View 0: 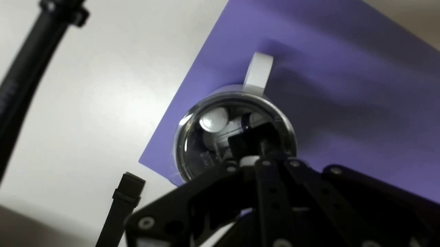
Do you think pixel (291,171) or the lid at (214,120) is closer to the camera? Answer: Pixel (291,171).
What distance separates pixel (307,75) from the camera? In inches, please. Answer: About 10.0 inches.
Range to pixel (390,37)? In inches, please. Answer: About 9.5 inches.
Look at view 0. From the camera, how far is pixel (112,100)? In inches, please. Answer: About 10.9 inches.
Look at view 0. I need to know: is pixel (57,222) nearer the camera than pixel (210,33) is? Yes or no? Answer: No.
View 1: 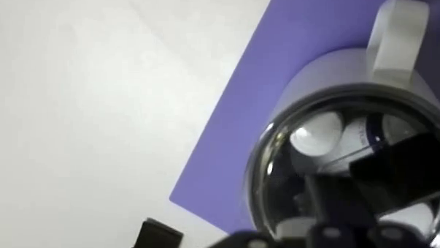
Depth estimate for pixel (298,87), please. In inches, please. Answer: About 9.0 inches.
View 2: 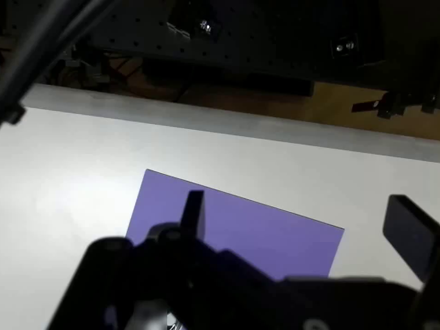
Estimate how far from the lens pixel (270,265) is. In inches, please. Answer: About 21.1 inches.
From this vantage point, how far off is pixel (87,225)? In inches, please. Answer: About 20.2 inches.
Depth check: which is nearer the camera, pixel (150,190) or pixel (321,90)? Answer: Pixel (150,190).
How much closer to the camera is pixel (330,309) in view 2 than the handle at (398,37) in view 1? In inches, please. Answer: 4.5 inches.
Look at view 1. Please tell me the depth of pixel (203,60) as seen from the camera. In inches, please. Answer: About 11.9 inches.
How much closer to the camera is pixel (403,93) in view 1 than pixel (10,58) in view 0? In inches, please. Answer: 3.4 inches.
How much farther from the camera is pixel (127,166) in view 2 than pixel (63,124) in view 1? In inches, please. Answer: 6.7 inches.
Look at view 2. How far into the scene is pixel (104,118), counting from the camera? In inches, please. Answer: About 19.4 inches.
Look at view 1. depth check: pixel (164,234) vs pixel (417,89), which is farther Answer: Pixel (164,234).
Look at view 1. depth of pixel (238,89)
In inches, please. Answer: About 11.8 inches.
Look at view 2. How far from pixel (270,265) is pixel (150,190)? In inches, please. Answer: About 8.7 inches.
